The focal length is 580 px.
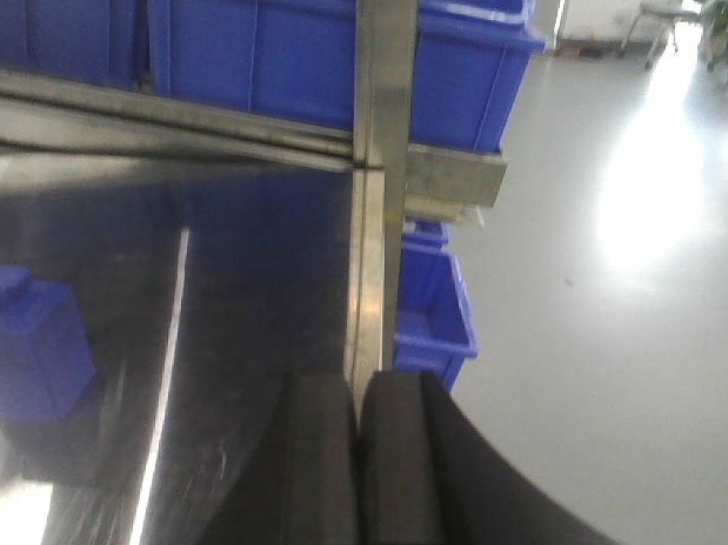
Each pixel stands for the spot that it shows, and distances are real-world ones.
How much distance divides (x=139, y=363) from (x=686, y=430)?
1.345 metres

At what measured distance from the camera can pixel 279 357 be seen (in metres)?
0.403

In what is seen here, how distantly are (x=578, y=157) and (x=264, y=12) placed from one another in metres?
2.408

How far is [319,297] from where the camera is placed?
1.526ft

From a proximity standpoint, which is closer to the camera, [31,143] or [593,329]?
[31,143]

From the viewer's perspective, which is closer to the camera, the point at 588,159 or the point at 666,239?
the point at 666,239

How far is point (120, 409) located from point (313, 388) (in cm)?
28.9

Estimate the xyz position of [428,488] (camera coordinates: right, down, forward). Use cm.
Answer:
(0.9, 3.2, 8.8)

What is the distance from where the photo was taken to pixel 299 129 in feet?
2.317

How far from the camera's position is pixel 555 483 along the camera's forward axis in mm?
1257

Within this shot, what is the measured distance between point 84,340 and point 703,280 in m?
1.974

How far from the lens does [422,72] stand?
703 millimetres

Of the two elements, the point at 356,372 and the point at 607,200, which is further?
the point at 607,200

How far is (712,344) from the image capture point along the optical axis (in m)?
1.640

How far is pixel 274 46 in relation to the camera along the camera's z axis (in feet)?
2.199

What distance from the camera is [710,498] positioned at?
121.3 centimetres

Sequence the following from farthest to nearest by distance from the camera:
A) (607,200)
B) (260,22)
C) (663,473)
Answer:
(607,200), (663,473), (260,22)

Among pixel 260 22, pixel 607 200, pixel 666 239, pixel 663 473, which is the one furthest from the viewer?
pixel 607 200

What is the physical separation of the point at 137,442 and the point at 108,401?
0.041 m

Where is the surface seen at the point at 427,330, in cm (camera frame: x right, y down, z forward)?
(15.5, 14.2, 143.4)

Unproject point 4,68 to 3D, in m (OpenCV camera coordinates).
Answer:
(-0.432, -0.246, 0.697)

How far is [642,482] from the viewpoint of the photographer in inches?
48.22
